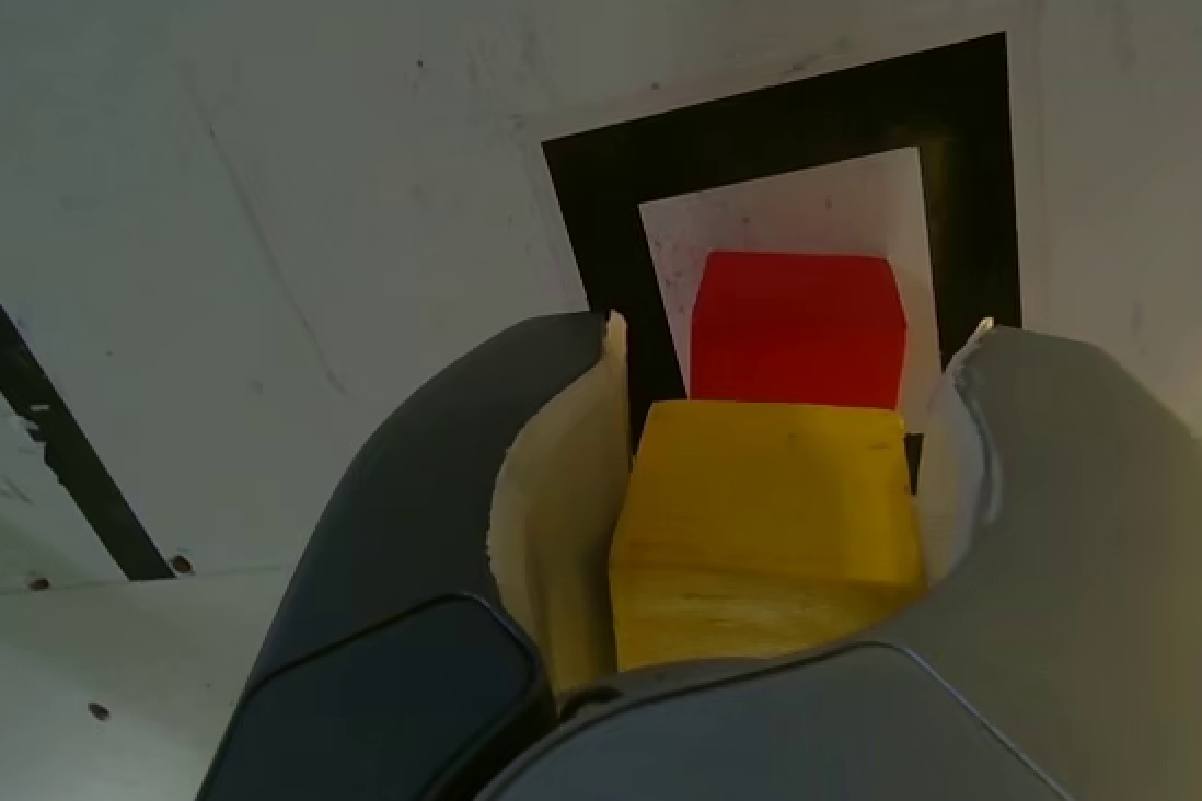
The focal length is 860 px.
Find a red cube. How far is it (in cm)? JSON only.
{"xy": [795, 327], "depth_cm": 16.2}
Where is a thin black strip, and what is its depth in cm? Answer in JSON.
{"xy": [29, 401], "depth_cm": 26.1}
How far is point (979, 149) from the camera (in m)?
0.176
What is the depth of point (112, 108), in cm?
20.7
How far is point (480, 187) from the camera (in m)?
0.200
